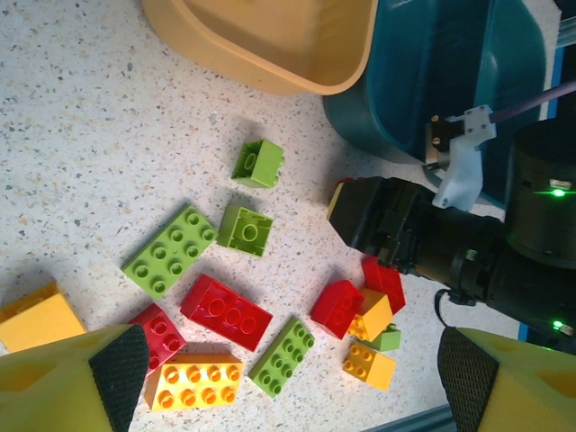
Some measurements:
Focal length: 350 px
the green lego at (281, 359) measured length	0.06 m
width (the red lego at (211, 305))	0.03 m
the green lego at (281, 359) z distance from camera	0.30 m
